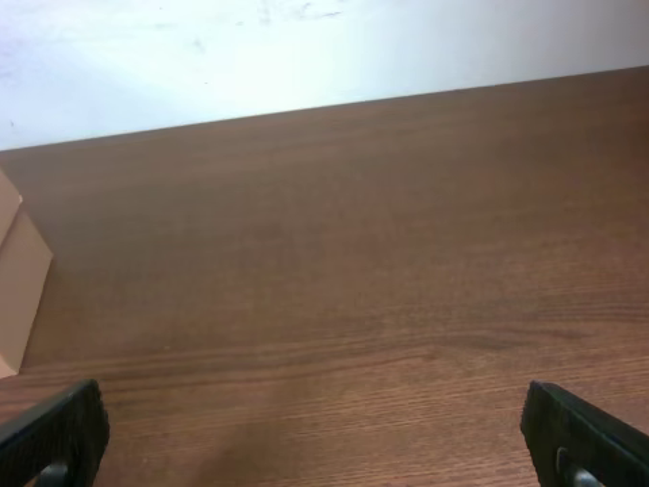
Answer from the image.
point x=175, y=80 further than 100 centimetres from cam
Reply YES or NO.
NO
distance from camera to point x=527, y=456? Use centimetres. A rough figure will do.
23
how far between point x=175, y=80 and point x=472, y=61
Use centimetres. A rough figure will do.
40
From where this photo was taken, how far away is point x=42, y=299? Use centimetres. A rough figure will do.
35
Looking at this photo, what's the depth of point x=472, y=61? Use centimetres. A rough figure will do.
59
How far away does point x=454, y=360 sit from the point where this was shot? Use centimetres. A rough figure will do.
28
